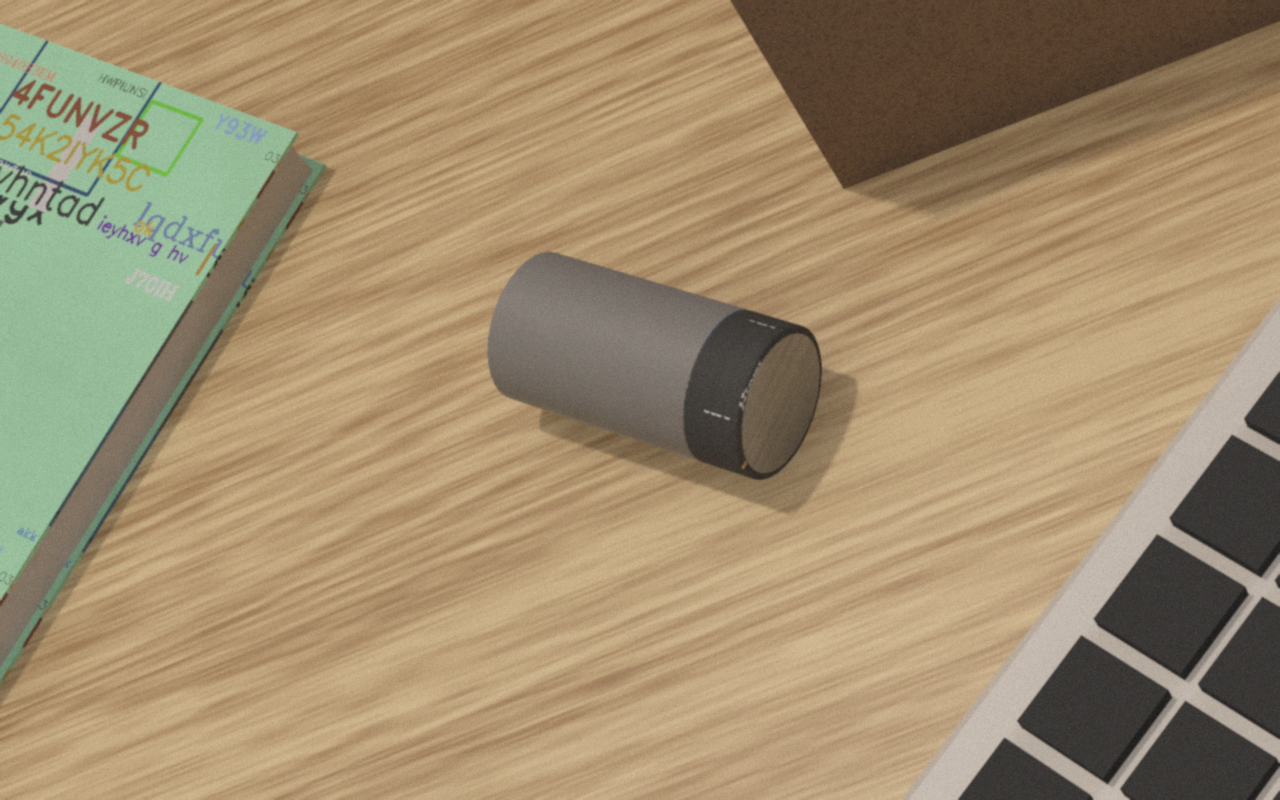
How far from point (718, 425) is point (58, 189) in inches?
6.17

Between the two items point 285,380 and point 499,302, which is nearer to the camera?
point 499,302

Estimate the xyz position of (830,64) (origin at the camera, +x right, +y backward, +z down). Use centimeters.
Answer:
(3.1, -47.3, -5.4)

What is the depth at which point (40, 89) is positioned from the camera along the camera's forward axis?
566 mm

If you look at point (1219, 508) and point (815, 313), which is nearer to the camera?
point (1219, 508)

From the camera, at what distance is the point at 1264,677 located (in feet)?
1.370

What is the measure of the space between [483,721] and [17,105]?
16.8 cm

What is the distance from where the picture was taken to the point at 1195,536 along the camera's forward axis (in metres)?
0.433

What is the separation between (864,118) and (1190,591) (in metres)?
0.105

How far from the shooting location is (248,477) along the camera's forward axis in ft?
1.711

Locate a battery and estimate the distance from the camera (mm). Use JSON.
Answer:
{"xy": [655, 364], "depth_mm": 470}

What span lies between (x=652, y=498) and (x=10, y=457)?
12.2 centimetres

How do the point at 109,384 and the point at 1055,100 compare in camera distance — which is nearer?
the point at 1055,100

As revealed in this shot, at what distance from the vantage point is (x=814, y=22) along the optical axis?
46.3cm

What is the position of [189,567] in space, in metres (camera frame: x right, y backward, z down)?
(-0.080, -0.517, 0.030)

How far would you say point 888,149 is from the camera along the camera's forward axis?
0.495 m

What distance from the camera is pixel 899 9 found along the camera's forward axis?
0.464m

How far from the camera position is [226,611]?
0.510 m
